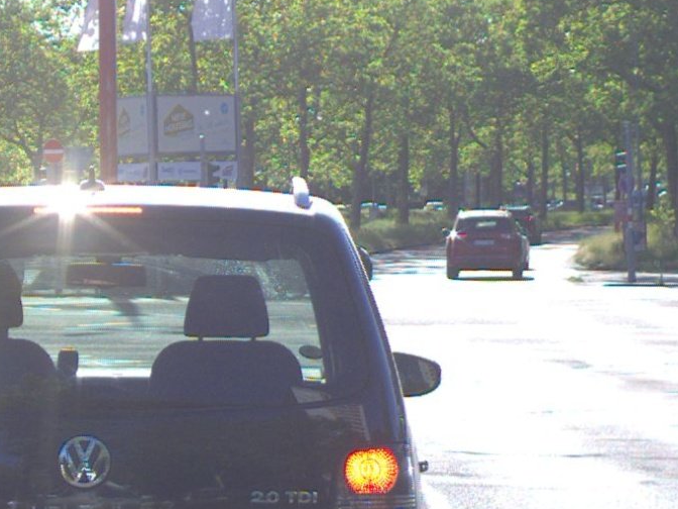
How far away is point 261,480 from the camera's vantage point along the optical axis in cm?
798

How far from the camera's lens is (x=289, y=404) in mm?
9662

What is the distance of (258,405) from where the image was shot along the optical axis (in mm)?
8081

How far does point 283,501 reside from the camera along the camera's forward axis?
8.08 m

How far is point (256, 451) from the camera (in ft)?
26.1

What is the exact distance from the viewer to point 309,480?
8021mm

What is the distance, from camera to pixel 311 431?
312 inches

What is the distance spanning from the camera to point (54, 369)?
31.7 feet

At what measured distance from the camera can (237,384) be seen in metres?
8.03
